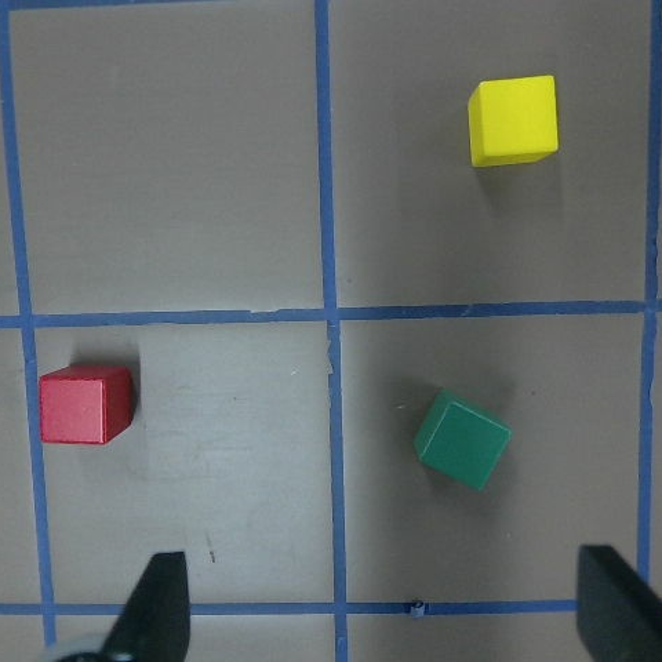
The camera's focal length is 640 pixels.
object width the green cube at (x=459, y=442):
6 cm
